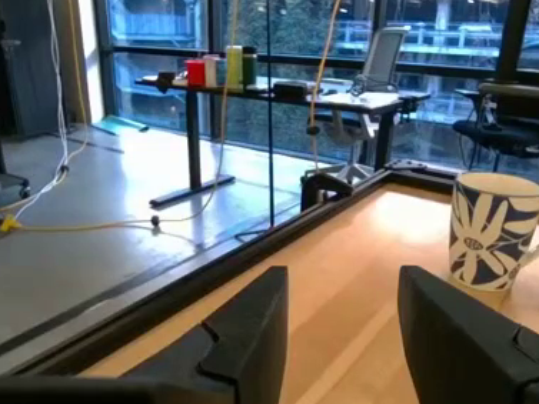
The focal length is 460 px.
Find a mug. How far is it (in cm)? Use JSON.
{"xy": [502, 202], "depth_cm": 43.6}
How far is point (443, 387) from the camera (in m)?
0.080
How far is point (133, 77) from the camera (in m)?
4.418
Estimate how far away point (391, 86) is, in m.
2.759
